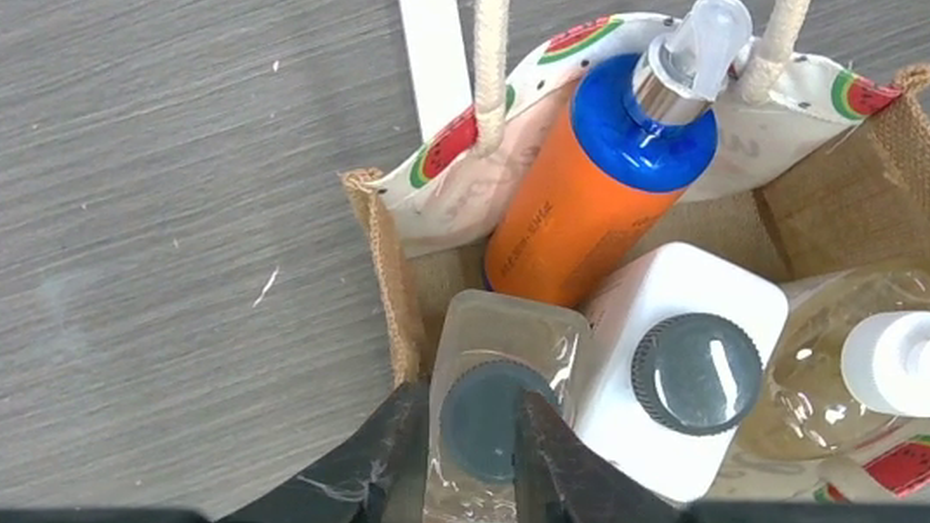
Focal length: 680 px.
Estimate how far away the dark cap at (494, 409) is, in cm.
18.7
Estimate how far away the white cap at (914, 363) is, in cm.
19.4
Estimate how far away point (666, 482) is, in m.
0.208
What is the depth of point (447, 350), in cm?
20.9
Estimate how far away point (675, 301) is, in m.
0.209
